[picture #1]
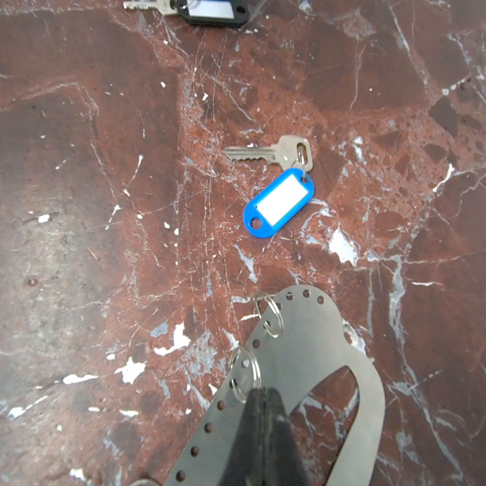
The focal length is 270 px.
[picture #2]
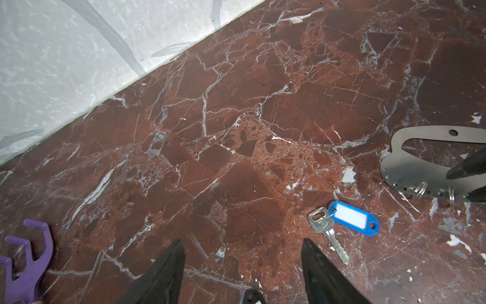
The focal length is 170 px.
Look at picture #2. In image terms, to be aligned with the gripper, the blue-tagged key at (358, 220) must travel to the left.
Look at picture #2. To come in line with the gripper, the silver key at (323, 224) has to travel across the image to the left.
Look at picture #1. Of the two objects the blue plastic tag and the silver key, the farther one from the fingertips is the silver key.
